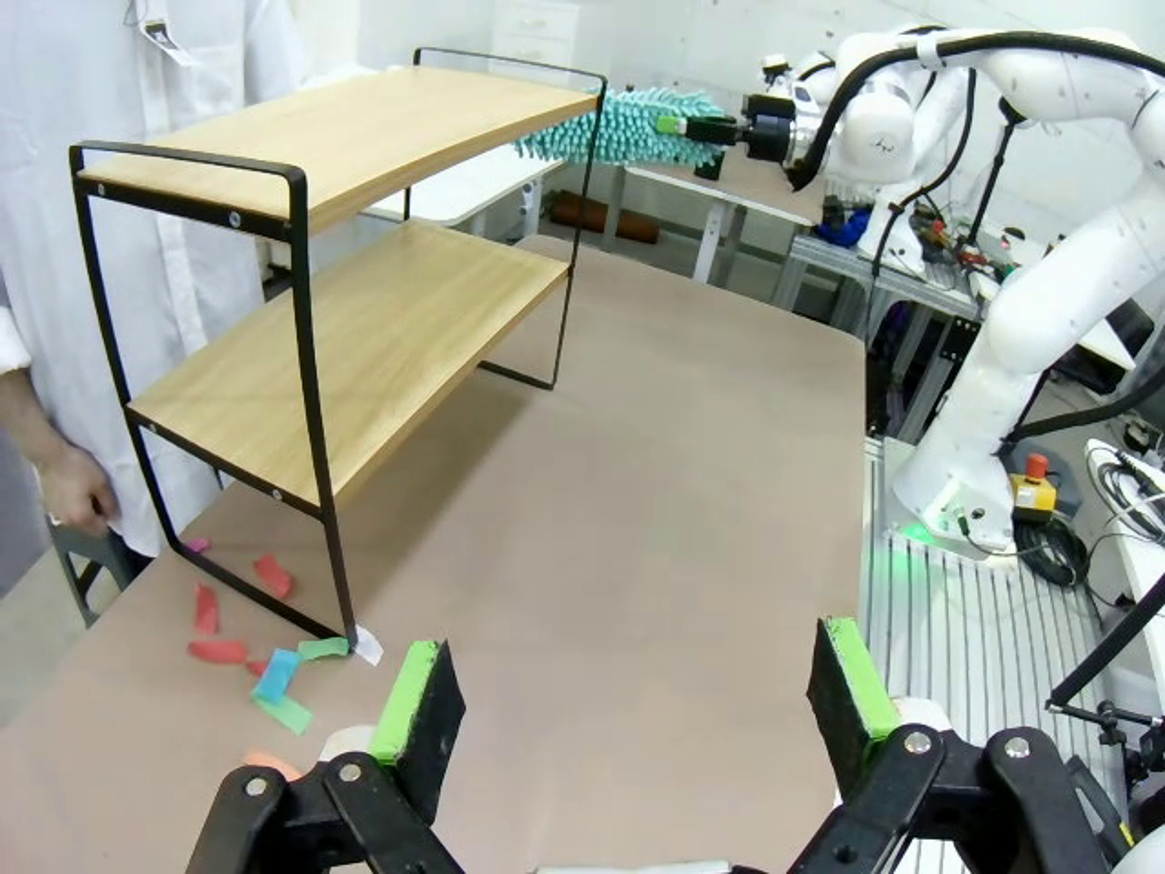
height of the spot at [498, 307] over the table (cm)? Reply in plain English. Its height is 16.1 cm.
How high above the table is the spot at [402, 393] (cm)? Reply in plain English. Its height is 16.0 cm.
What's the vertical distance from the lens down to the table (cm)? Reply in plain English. It's 45.5 cm up.
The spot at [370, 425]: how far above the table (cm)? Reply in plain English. It's 16.1 cm up.
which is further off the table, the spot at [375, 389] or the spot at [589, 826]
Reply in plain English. It's the spot at [375, 389].
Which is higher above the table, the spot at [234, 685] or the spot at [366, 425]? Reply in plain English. The spot at [366, 425] is higher.
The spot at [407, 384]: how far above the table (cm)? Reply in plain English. Its height is 16.1 cm.
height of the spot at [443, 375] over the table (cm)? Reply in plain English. Its height is 16.1 cm.
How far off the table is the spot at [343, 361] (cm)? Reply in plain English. It's 16.1 cm up.
